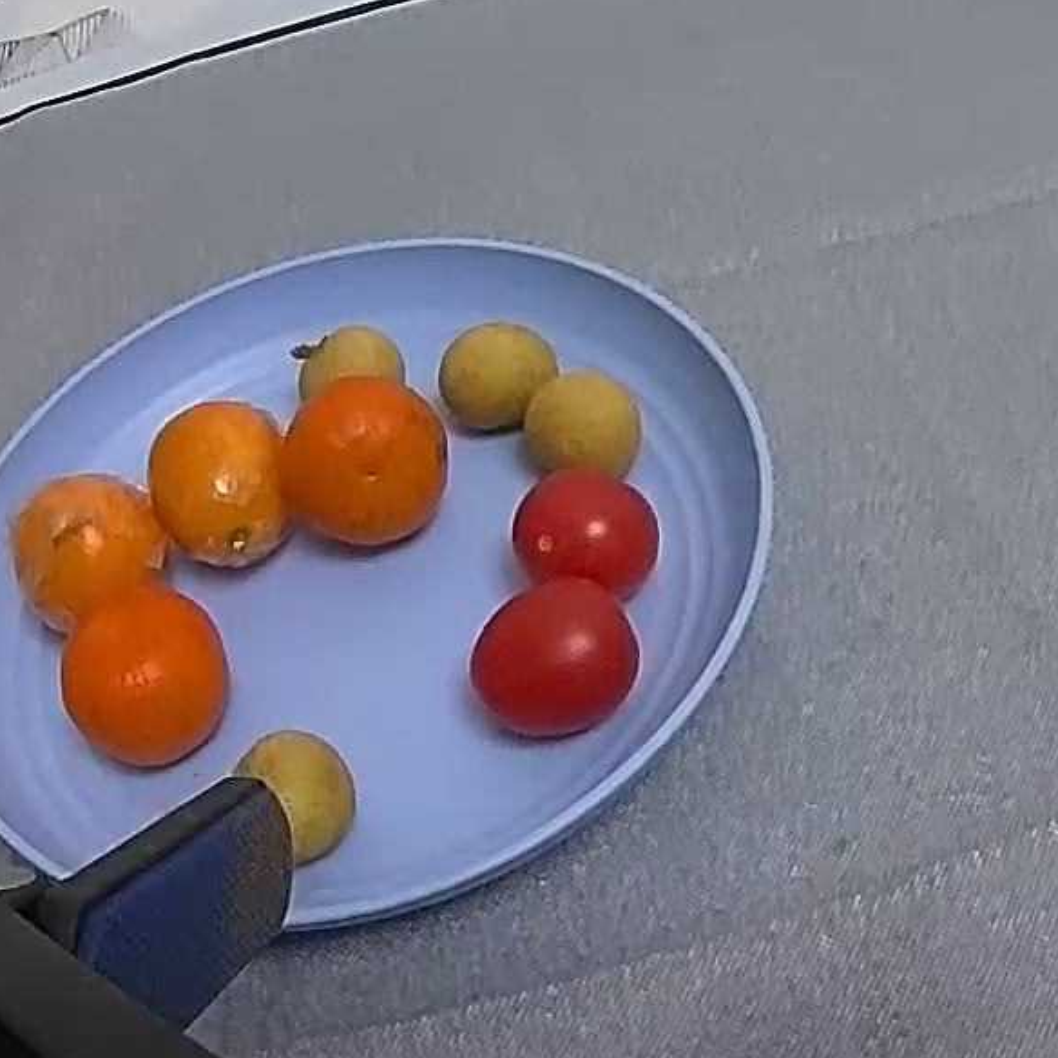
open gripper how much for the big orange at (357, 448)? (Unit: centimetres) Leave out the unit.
3.8

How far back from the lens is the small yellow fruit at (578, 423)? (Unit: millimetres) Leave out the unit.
305

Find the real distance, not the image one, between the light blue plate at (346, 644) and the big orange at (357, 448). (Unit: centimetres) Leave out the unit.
4.3

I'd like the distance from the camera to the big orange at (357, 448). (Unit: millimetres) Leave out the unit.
292

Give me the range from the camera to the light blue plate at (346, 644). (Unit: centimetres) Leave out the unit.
29.1

